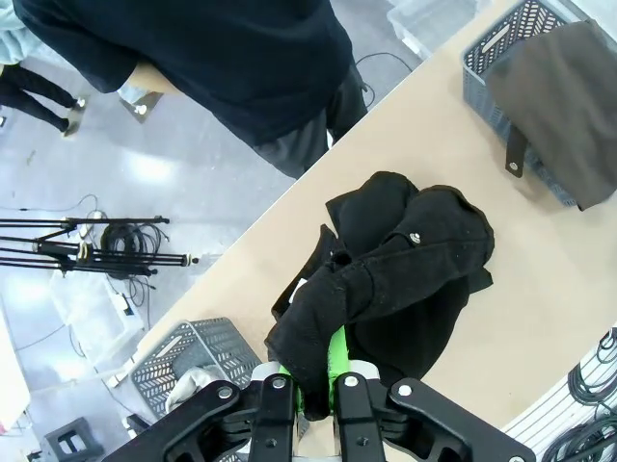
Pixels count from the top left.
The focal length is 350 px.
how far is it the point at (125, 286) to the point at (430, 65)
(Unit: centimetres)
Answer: 197.1 cm
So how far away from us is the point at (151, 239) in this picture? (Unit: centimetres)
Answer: 184.6 cm
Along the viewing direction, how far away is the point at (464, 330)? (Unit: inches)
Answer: 20.7 in
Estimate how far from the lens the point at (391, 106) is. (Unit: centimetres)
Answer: 59.0 cm
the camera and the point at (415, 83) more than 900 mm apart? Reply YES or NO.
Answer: NO
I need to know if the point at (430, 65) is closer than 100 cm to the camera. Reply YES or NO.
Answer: YES
